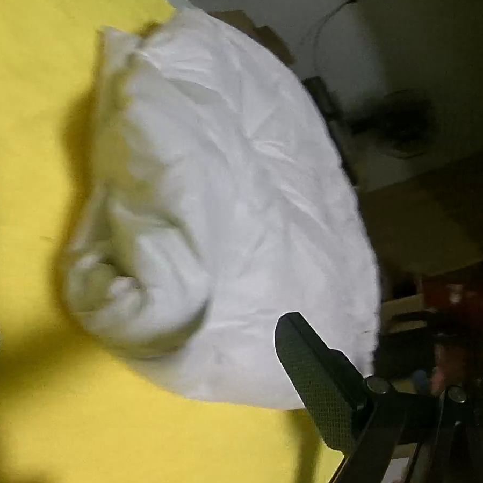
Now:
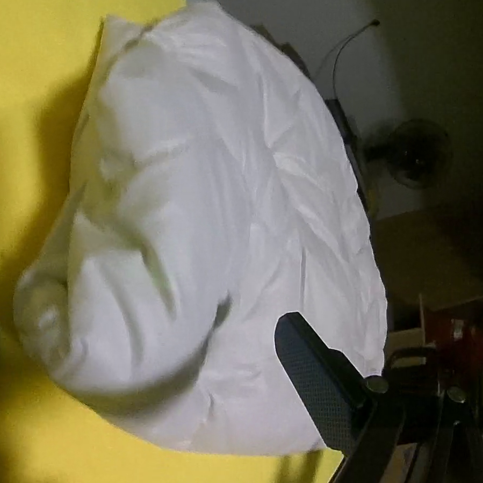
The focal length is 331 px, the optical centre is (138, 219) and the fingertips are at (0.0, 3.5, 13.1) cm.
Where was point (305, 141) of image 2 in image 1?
[285, 125]
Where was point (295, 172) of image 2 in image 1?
[274, 155]
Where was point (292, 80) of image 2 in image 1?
[270, 70]
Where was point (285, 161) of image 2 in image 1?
[265, 147]
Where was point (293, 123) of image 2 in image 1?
[272, 110]
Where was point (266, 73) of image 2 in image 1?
[245, 69]
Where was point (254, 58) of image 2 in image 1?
[235, 58]
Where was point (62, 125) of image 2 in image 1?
[76, 128]
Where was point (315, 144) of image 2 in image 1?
[295, 126]
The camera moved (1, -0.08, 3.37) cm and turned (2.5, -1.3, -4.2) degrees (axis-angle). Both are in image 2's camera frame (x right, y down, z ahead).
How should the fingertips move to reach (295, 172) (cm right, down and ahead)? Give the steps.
Match in image 1: (274, 155)
Lens distortion: too large to triangulate
Estimated depth ≈ 24.4 cm
Right of the camera ≈ 12.7 cm
Down from the camera ≈ -3.8 cm
From the fingertips = (right, down, depth) − fingertips = (12.7, -3.8, 24.4) − (0.0, 3.5, 13.1) = (12.7, -7.3, 11.3) cm
Between the fingers? no
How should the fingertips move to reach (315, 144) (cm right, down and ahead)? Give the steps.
Match in image 1: (295, 126)
Lens distortion: too large to triangulate
Estimated depth ≈ 28.3 cm
Right of the camera ≈ 17.3 cm
Down from the camera ≈ -7.3 cm
From the fingertips = (right, down, depth) − fingertips = (17.3, -7.3, 28.3) − (0.0, 3.5, 13.1) = (17.3, -10.8, 15.2) cm
Between the fingers? no
